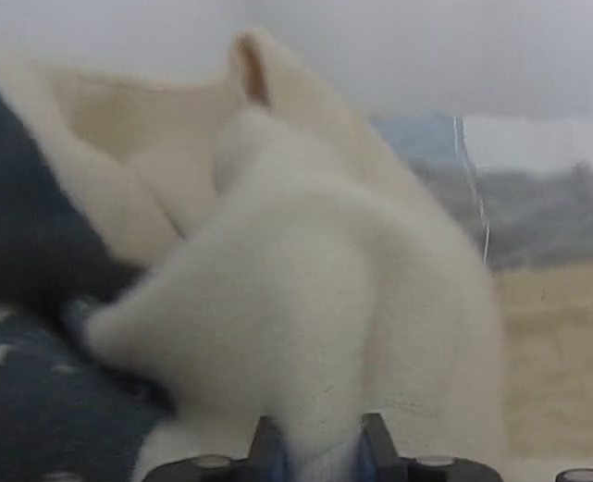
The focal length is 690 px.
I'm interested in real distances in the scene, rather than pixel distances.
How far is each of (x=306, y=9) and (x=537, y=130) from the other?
0.57 metres

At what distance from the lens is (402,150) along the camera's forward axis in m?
0.60

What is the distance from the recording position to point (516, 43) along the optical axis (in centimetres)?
105.6

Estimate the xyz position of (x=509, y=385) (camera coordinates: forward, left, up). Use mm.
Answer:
(325, -104, -70)

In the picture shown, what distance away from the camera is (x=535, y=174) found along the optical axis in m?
0.54

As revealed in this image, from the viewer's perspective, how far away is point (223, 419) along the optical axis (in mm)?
151

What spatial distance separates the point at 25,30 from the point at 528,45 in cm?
89.1

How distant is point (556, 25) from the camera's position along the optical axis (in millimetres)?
1032

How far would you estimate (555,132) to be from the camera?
0.63 meters

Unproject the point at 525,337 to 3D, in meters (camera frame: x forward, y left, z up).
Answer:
(0.356, -0.123, -0.051)

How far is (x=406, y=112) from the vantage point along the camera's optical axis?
1.14 metres

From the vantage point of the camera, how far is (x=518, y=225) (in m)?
0.46

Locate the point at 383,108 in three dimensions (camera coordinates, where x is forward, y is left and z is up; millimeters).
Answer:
(1143, -144, 222)

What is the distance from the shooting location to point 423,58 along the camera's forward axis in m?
1.10
